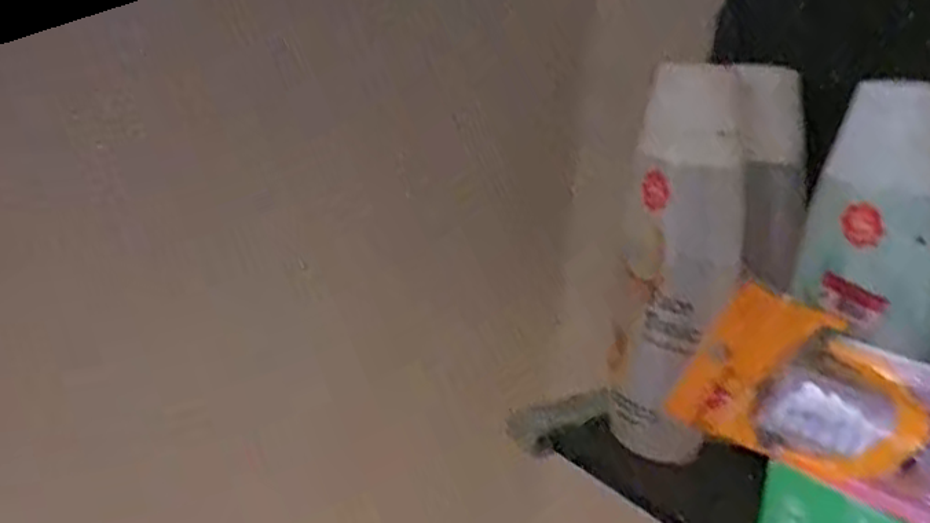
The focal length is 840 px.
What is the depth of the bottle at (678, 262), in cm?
28.7
